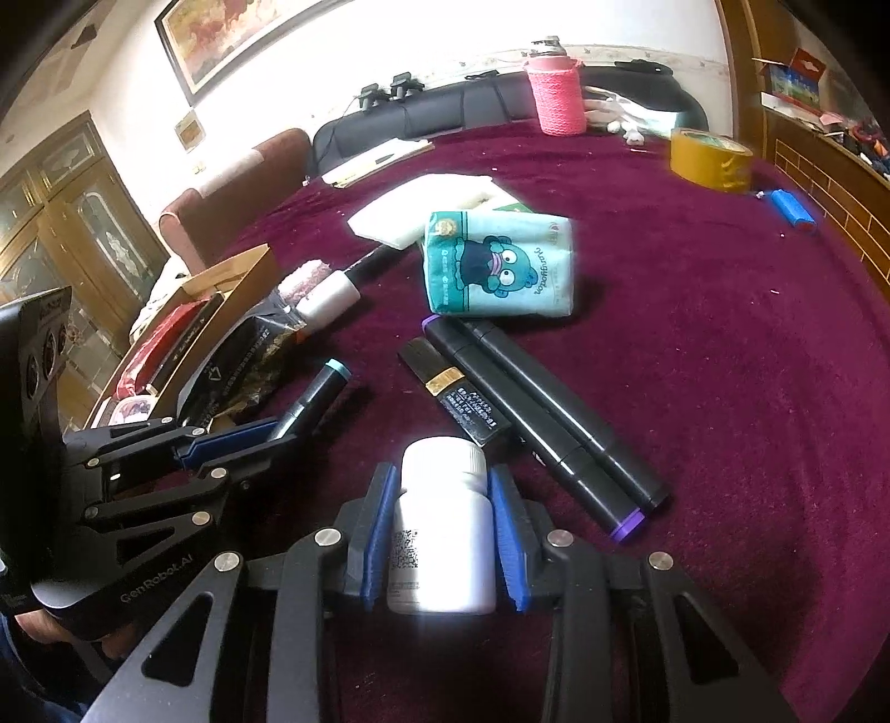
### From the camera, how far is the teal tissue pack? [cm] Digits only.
16.4

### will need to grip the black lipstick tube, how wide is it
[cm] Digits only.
1.6

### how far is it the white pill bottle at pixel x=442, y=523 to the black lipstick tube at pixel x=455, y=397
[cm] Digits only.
6.2

